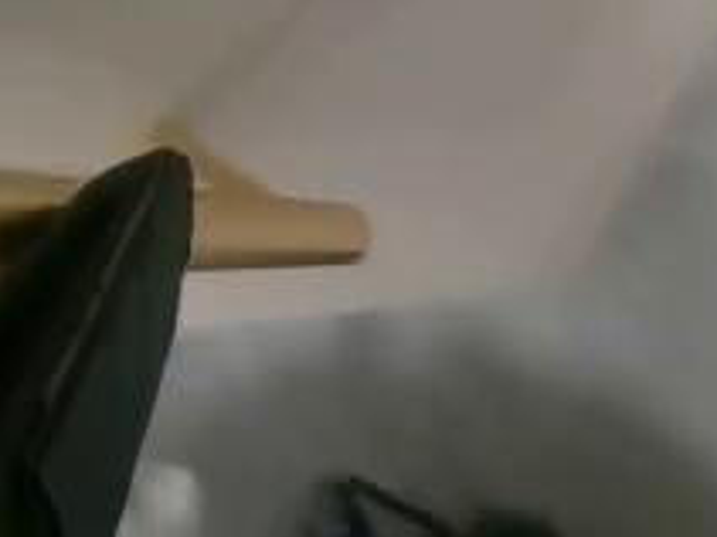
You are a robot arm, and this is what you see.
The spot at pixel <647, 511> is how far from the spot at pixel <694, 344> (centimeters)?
Just about 12.0 centimetres.

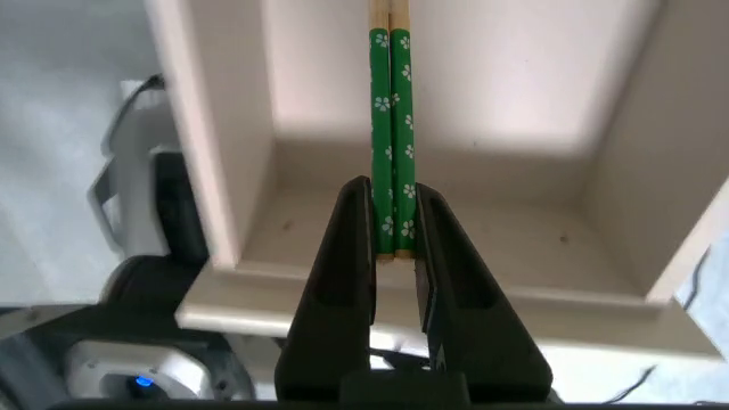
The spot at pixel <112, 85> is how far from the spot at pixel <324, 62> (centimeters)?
Just about 63.9 centimetres.

